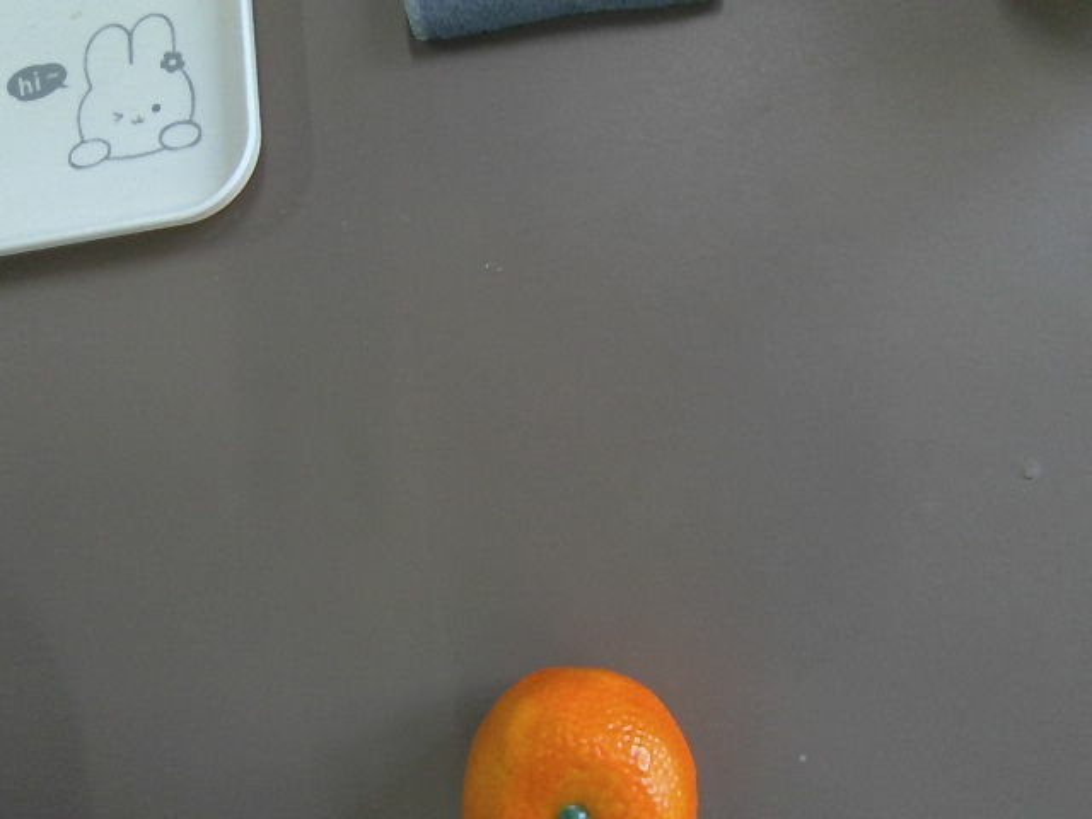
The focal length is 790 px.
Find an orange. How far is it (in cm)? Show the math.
Location: (577, 743)
Endpoints: (473, 743), (686, 743)
Size in the image = 686 - 473 = 213 px
Actual size ~ 6.5 cm
Depth = focal length * actual size / size in the image = 790 * 6.5 / 213 = 24.1 cm
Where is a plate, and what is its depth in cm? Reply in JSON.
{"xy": [130, 128], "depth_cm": 32.9}
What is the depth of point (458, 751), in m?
0.280
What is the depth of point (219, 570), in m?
0.301
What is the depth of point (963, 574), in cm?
26.4
